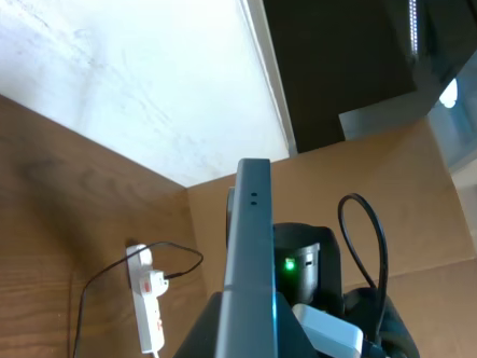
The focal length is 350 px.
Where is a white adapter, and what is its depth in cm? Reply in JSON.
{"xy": [149, 281], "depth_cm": 66.8}
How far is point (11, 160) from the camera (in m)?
0.471
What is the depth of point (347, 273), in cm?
96.7
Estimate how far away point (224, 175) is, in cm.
112.0
